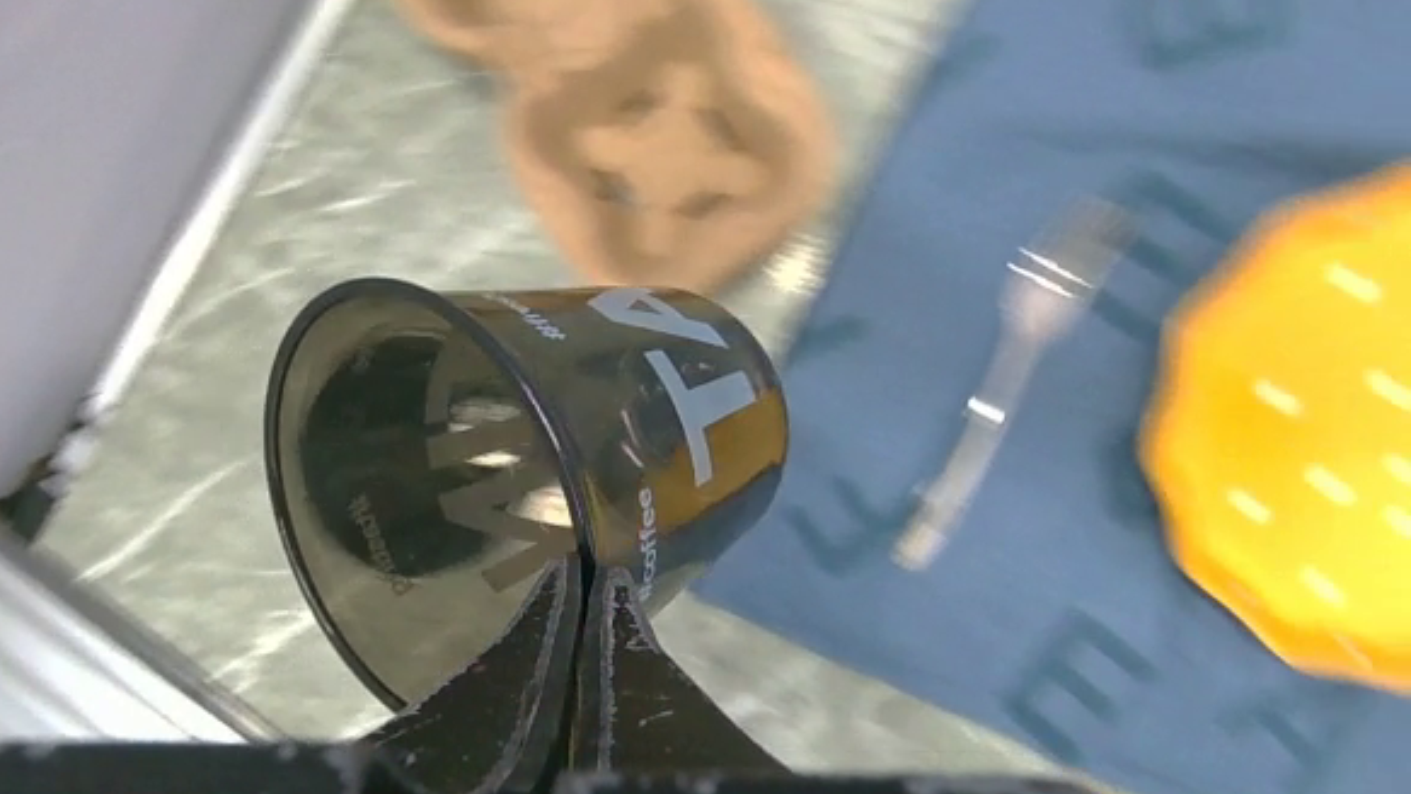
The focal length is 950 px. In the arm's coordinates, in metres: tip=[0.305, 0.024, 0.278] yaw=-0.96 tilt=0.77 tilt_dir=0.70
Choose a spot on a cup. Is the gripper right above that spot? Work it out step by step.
Cup: at (461, 439)
Spot straight below the gripper: (674, 440)
Gap right in the image ≈ -0.037 m
Gap up in the image ≈ 0.016 m
Image right, in the arm's axes = (cos(yaw), sin(yaw)) = (cos(-0.96), sin(-0.96)) = (0.574, -0.819)
Image up, in the arm's axes = (-sin(yaw), cos(yaw)) = (0.819, 0.574)
Move = gap right × image right + gap up × image up = -0.037 × (0.574, -0.819) + 0.016 × (0.819, 0.574) = (-0.008, 0.039) m
New position = tip + move = (0.305, 0.024) + (-0.008, 0.039) = (0.297, 0.063) m
Distance to move = √((-0.008)² + 0.039²) = 0.040 m
Lined up (within 0.02 m)? 0.040 ≥ 0.02, so no
